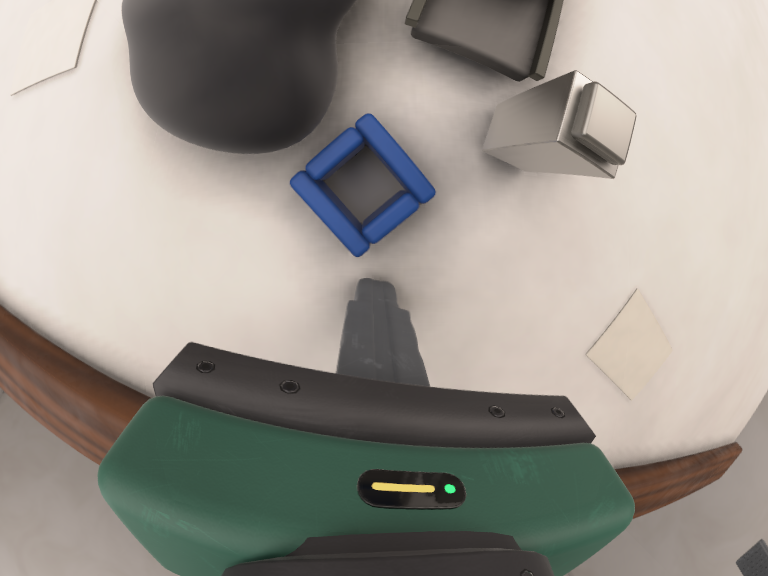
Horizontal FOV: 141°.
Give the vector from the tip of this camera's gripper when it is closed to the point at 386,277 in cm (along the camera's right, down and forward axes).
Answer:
(0.8, -1.2, -0.3)

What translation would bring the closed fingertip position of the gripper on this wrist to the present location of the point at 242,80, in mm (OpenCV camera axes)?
(-49, -87, -91)

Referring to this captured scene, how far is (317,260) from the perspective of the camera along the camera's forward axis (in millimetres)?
177

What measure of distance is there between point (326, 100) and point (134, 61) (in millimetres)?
110

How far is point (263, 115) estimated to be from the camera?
0.102 metres

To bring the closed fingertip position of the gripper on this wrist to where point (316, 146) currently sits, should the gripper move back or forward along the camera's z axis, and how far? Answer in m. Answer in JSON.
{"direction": "back", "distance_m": 0.032}

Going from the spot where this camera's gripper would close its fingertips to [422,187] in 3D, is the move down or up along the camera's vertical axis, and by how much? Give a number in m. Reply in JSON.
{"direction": "up", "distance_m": 0.052}

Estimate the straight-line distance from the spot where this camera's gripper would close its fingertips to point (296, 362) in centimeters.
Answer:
7.0

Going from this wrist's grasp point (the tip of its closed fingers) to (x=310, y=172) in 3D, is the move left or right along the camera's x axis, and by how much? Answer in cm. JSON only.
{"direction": "left", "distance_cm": 2.7}

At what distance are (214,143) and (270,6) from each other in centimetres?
6.5

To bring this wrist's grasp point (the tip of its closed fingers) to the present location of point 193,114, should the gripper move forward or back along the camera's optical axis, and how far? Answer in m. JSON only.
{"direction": "back", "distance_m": 0.086}

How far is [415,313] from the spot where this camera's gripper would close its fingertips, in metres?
0.028

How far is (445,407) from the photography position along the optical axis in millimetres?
70

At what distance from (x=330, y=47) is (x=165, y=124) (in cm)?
8.4

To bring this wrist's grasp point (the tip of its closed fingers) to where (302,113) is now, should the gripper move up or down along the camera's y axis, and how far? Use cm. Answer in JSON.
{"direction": "up", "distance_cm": 7.5}

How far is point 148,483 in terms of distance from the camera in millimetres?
32

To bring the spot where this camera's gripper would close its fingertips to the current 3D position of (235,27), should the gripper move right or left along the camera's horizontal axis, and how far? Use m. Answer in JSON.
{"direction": "left", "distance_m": 0.055}

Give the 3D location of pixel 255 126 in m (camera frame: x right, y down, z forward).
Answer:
(-0.050, -0.063, 0.104)

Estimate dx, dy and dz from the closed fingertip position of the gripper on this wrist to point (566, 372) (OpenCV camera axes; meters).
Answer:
(0.154, 0.062, 0.032)

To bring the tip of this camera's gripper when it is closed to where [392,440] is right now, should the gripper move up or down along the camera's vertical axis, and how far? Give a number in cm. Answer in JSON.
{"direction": "down", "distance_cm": 2.5}
